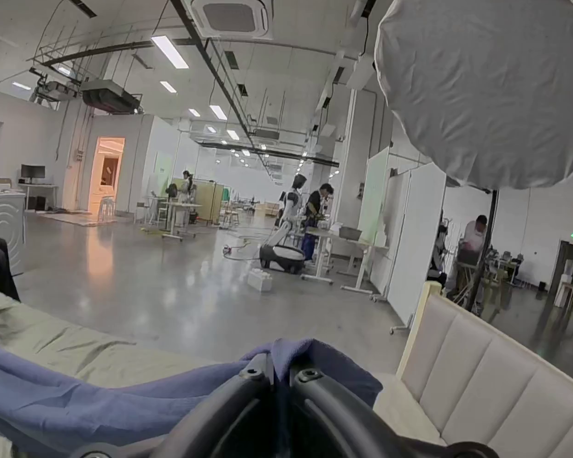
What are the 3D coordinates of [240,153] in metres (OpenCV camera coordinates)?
(-1.267, -2.093, 6.975)

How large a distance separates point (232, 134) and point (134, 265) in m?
5.313

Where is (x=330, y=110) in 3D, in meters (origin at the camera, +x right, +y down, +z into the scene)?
(1.176, -3.166, 6.467)

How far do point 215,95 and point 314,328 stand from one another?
672.6 centimetres

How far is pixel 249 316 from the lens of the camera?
2299 mm

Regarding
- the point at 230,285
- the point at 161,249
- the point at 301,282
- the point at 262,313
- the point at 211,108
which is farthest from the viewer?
the point at 211,108

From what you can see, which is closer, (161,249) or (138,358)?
(138,358)

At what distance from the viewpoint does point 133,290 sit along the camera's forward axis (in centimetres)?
236.1

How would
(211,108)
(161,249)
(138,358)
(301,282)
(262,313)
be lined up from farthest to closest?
(211,108) > (161,249) > (301,282) > (262,313) > (138,358)

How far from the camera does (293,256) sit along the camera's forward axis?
13.046 ft

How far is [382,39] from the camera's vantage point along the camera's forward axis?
706 mm

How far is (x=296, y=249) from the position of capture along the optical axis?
4.155m

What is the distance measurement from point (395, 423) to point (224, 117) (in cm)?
777.9

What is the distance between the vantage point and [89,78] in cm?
487.6

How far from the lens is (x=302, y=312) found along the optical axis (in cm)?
258.2

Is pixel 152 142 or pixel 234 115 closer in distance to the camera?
pixel 152 142

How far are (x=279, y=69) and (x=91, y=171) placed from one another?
5709 mm

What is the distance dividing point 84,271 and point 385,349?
3.341 meters

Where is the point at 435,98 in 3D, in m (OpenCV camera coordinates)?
(0.504, -0.453, 0.733)

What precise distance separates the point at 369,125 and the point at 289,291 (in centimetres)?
435.4

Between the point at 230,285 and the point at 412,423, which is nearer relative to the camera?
the point at 412,423

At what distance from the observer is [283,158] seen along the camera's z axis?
22.683 feet

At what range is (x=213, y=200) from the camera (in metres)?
6.634
